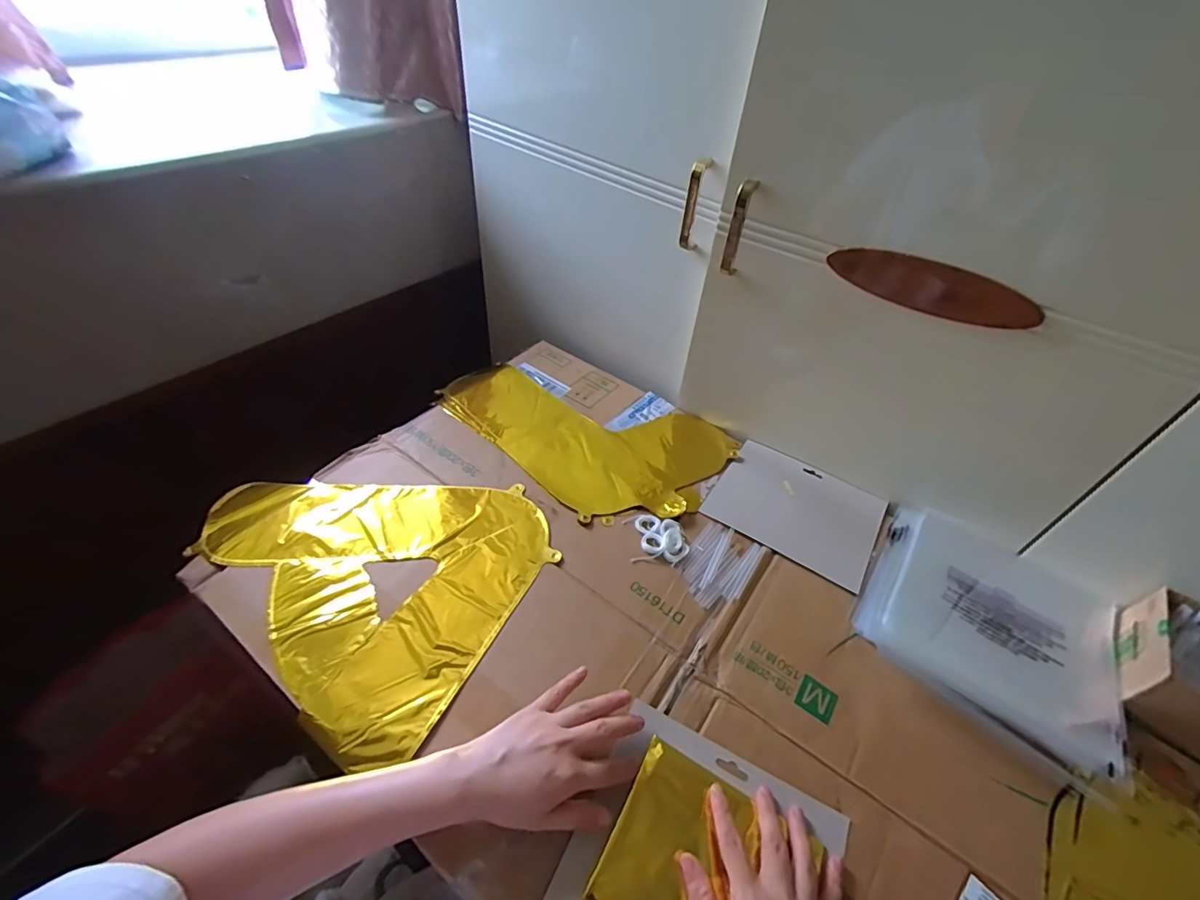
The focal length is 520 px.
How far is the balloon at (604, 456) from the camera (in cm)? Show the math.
Opposite edges: (440, 390), (722, 469)
True span ~ 41.2 cm
Span in pixels = sqrt((722 - 440)**2 + (469 - 390)**2) = 293 px
Depth = focal length * true span / span in pixels = 520 * 41.2 / 293 = 73.1 cm
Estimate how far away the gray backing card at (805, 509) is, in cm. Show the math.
Opposite edges: (721, 473), (872, 553)
True span ~ 21.3 cm
Span in pixels = sqrt((872 - 721)**2 + (553 - 473)**2) = 171 px
Depth = focal length * true span / span in pixels = 520 * 21.3 / 171 = 64.8 cm
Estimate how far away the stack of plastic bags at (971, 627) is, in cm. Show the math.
Opposite edges: (865, 582), (1124, 719)
True span ~ 31.1 cm
Span in pixels = sqrt((1124 - 865)**2 + (719 - 582)**2) = 293 px
Depth = focal length * true span / span in pixels = 520 * 31.1 / 293 = 55.2 cm
